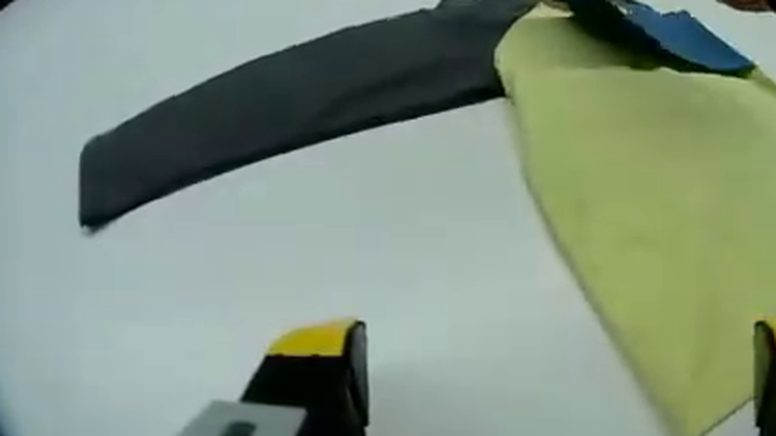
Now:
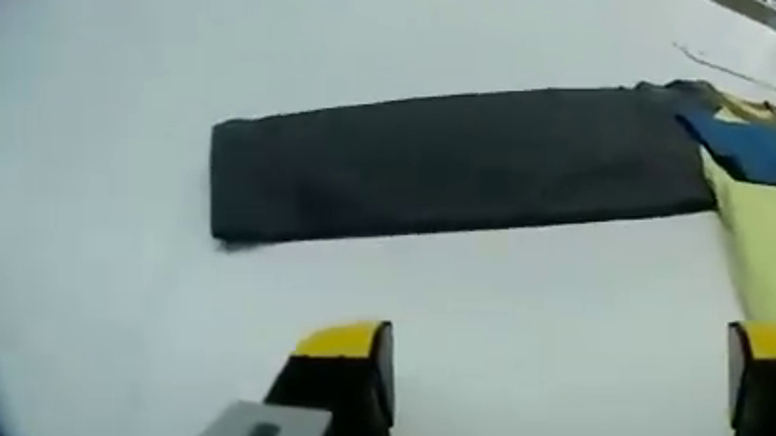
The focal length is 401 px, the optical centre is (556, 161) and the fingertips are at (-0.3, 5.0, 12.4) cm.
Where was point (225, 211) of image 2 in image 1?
[92, 201]
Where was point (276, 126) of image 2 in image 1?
[126, 127]
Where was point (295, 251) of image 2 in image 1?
[139, 215]
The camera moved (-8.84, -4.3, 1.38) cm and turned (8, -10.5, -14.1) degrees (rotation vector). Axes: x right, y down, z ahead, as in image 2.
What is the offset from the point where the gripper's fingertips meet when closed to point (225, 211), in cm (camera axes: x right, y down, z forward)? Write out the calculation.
In image 1: (92, 201)
Lens distortion: too large to triangulate
Depth by eye ≈ 13.9 cm
Right of the camera ≈ -15.5 cm
Down from the camera ≈ 2.4 cm
Offset = (right, down, depth) - fingertips = (-15.5, 2.4, 13.9) - (-0.3, 5.0, 12.4) = (-15.2, -2.6, 1.5) cm
Between the fingers? no
